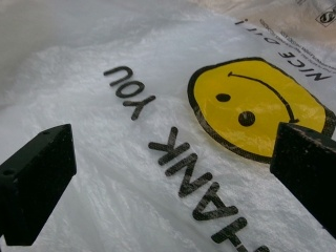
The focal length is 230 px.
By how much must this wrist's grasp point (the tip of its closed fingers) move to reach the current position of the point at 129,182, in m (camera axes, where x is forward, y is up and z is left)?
(0.056, -0.035, 0.029)

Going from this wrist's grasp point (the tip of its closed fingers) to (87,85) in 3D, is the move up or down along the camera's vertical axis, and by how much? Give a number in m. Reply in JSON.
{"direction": "up", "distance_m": 0.049}

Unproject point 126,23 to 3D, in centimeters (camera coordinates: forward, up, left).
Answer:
(30.4, 13.8, 5.6)

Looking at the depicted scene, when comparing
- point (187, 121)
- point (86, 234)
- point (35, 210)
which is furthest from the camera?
point (187, 121)

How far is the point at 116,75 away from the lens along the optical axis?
0.797 feet

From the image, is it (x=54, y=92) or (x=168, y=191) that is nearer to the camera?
(x=168, y=191)

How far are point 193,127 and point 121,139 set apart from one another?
2.45 inches

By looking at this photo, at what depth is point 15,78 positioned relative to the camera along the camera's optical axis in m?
0.231

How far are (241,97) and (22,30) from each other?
22.4 cm

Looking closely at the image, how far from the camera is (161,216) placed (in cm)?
15.6

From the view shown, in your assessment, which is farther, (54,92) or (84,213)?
(54,92)

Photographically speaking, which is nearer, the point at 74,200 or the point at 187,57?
the point at 74,200

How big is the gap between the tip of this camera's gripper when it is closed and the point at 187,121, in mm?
90

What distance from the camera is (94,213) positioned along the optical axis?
15.6 cm

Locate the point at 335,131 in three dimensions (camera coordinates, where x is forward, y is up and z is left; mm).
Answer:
(198, -5, -138)

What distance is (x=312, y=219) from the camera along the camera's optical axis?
0.157m

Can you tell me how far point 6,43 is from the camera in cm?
20.8

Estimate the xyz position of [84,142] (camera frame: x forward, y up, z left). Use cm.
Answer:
(19.1, -1.4, 7.2)

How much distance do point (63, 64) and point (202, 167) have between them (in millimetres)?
196

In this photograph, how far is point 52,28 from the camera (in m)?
0.249

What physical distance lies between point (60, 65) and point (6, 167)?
0.223 metres

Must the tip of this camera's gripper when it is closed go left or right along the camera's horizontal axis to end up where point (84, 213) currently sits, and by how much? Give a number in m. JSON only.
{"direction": "left", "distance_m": 0.059}

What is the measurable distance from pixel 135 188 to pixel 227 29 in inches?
9.25

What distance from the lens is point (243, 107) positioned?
206mm

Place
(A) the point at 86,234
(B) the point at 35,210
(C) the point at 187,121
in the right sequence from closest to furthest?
(B) the point at 35,210 < (A) the point at 86,234 < (C) the point at 187,121

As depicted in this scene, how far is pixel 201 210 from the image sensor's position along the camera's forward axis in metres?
0.159

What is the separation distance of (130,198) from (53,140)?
0.315 feet
